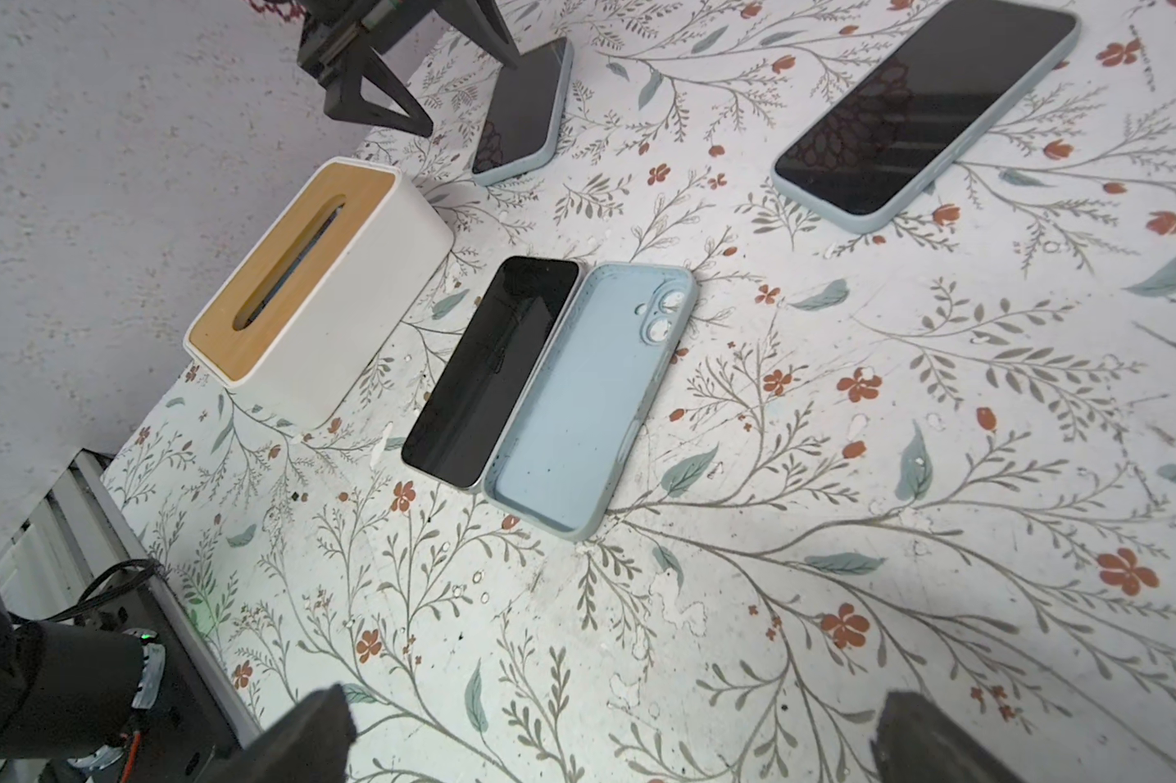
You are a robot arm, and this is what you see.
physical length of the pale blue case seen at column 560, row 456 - 154 millimetres
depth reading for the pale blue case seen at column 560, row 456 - 293 millimetres
